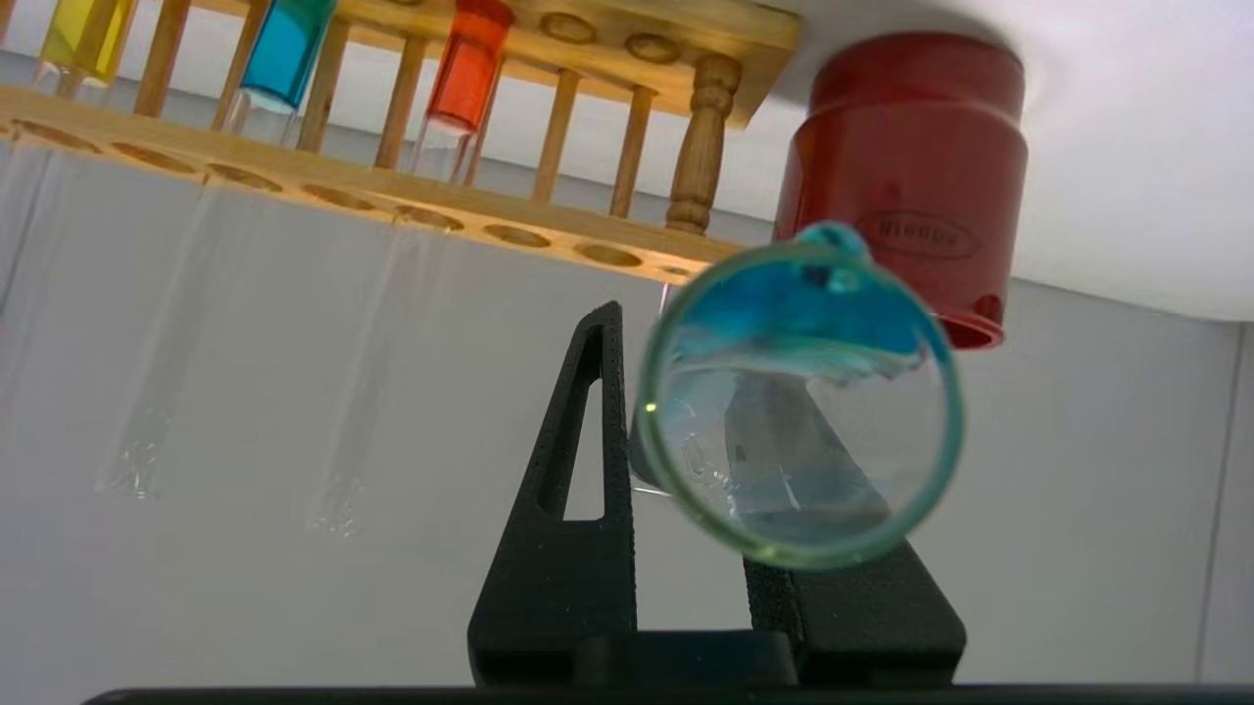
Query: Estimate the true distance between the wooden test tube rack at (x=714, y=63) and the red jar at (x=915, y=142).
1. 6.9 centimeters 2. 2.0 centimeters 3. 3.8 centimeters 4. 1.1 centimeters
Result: 1.
